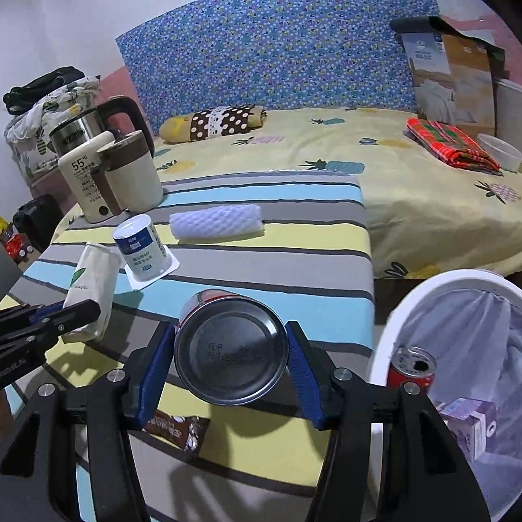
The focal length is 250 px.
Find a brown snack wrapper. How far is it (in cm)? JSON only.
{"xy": [176, 432], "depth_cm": 13.1}
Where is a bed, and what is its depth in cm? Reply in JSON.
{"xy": [413, 193], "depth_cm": 38.5}
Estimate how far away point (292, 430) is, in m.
0.126
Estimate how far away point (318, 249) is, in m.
0.238
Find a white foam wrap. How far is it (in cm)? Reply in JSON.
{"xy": [216, 223], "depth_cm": 27.6}
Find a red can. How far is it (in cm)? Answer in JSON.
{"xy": [411, 368], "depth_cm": 15.0}
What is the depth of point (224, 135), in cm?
101.6
